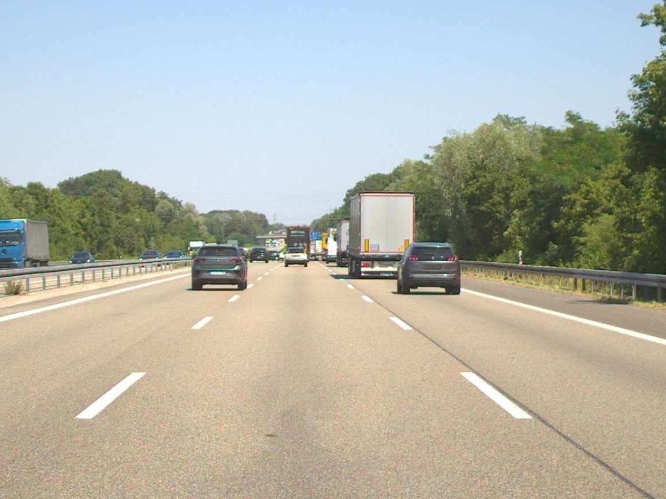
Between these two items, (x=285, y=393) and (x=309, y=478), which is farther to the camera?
(x=285, y=393)

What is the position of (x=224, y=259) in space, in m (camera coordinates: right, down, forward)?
(-3.51, 0.31, 63.26)

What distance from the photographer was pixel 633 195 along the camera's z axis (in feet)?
260

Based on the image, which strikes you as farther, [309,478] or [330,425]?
[330,425]

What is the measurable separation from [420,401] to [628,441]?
4.07m

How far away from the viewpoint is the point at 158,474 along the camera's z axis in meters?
12.8

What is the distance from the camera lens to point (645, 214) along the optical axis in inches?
3152

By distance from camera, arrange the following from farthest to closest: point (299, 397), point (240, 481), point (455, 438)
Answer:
1. point (299, 397)
2. point (455, 438)
3. point (240, 481)

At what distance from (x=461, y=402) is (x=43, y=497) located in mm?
7602

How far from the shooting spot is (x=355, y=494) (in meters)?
11.8

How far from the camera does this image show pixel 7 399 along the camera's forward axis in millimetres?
18683

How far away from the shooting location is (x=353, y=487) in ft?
40.3

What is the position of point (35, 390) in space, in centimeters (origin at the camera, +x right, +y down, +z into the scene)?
(-296, 140, 1947)

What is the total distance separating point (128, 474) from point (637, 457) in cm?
374

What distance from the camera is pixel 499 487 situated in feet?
40.2

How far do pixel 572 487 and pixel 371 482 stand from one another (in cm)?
128

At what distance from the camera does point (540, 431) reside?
51.7 ft

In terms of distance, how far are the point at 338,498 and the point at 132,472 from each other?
1.86m

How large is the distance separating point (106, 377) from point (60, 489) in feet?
31.9

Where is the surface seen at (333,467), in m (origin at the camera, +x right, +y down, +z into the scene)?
(0.00, 1.47, 13.29)

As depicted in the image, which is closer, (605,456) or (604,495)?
(604,495)

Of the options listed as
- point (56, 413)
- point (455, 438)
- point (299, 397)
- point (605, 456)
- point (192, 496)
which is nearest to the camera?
point (192, 496)

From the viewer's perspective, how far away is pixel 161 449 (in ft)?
47.0
